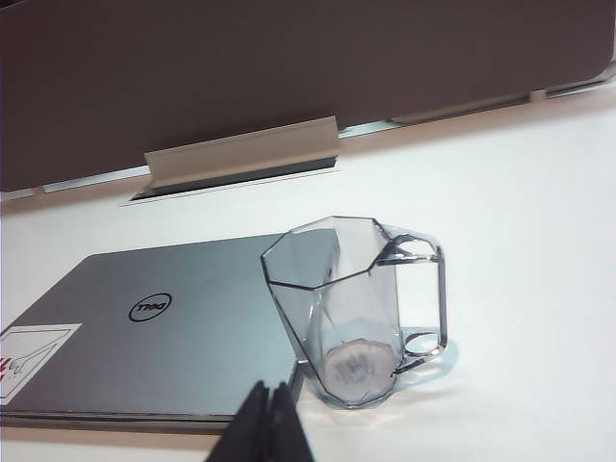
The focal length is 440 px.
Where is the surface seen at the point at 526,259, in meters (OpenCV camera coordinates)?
(0.178, 0.025, 0.368)

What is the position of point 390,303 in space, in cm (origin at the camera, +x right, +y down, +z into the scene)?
(4.5, 4.3, 25.5)

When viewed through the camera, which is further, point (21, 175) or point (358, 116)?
point (21, 175)

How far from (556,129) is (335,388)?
50.0 cm

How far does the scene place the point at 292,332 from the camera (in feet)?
0.853

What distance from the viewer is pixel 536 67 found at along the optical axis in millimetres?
661

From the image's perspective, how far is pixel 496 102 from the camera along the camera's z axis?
2.324ft

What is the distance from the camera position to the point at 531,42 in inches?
25.34

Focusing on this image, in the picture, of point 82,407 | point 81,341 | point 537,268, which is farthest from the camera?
point 81,341

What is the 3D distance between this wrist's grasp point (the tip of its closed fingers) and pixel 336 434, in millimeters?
193

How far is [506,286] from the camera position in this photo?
1.132 ft

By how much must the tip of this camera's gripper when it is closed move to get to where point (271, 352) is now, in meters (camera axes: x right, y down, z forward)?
(-0.021, 0.052, 0.221)

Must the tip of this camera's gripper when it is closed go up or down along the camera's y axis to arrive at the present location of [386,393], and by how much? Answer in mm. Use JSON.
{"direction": "down", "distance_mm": 68}

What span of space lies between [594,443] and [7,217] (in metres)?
0.992

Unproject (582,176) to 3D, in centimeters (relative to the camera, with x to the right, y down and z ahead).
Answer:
(28.4, -5.6, 46.4)

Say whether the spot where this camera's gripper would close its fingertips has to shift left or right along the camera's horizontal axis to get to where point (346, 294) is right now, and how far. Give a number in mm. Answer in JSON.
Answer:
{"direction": "right", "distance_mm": 26}

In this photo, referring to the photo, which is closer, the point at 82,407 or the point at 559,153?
the point at 82,407

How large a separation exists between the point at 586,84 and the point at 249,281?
63.0cm

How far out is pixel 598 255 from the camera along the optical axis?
35.0 cm

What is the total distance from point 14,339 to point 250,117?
49.7cm

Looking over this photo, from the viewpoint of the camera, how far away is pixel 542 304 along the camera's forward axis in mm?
319

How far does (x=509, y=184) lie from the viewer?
487 mm

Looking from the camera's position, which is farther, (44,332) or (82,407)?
(44,332)

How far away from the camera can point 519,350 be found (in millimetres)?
288

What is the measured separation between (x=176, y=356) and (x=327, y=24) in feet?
1.778

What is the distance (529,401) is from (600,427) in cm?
3.6

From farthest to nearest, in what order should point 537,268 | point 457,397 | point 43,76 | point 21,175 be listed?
point 21,175
point 43,76
point 537,268
point 457,397
